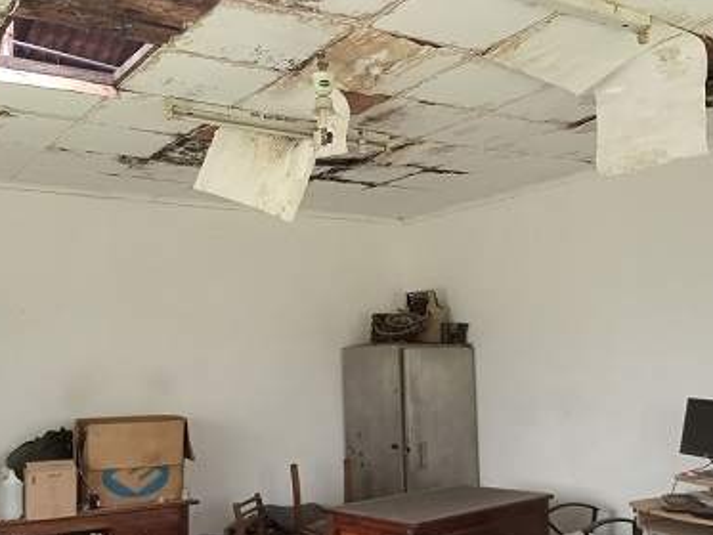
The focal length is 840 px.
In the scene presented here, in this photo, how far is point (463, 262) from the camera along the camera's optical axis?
20.9ft

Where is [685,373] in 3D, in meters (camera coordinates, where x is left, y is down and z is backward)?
(-1.88, 0.61, -4.75)

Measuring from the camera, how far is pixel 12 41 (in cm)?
329

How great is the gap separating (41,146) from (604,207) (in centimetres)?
337

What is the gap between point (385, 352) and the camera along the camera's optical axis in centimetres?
603

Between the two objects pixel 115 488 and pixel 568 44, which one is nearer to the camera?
pixel 568 44

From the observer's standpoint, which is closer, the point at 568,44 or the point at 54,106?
the point at 568,44

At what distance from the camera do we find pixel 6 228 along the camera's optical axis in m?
5.29

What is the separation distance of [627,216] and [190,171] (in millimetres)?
2705

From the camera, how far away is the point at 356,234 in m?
6.73

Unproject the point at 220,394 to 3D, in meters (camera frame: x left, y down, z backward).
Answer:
(0.96, 0.90, -5.95)

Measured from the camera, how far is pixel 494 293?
20.0ft

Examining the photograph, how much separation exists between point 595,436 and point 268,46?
3.44m

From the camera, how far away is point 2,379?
517 cm

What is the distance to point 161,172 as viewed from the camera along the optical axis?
5159mm

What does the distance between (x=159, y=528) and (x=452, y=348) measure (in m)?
2.41

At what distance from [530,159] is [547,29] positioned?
2120 millimetres

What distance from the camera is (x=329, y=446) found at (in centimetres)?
641

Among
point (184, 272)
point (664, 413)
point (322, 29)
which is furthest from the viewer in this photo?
point (184, 272)

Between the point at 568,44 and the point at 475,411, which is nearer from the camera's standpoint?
the point at 568,44

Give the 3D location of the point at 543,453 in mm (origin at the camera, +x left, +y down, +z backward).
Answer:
(-1268, 1261, -5643)

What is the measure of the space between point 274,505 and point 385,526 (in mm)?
1978

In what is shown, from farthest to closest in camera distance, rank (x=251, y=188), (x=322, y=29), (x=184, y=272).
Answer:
1. (x=184, y=272)
2. (x=251, y=188)
3. (x=322, y=29)
